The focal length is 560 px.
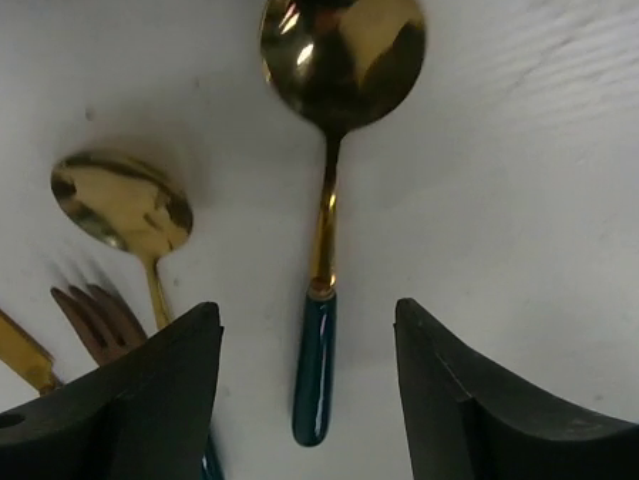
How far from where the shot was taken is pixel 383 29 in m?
0.14

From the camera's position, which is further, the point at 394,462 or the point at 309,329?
the point at 394,462

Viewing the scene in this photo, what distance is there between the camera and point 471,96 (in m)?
0.15

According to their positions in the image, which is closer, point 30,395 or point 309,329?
point 309,329

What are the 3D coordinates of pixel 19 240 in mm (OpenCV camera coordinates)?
(-99, 0, 186)

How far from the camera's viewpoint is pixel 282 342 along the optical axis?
21.0cm

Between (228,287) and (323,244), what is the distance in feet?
0.13

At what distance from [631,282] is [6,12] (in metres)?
0.20

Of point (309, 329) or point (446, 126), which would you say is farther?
point (309, 329)

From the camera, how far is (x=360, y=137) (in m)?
0.16

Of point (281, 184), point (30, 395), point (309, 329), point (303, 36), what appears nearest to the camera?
point (303, 36)

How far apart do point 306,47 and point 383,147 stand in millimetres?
37

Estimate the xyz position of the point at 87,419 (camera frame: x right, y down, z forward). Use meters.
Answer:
(-0.031, 0.024, 0.074)

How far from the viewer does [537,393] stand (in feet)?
0.28

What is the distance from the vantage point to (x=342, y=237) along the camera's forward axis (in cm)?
17.9

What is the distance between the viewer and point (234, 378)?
223 millimetres

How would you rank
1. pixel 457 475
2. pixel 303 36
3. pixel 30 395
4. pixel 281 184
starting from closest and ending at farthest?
pixel 457 475, pixel 303 36, pixel 281 184, pixel 30 395

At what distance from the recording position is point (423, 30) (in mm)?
137

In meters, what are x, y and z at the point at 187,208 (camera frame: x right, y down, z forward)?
(-0.039, -0.009, 0.168)

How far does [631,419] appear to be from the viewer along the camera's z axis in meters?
0.23

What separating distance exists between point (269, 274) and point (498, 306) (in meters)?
0.08

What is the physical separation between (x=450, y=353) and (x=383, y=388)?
0.13 m
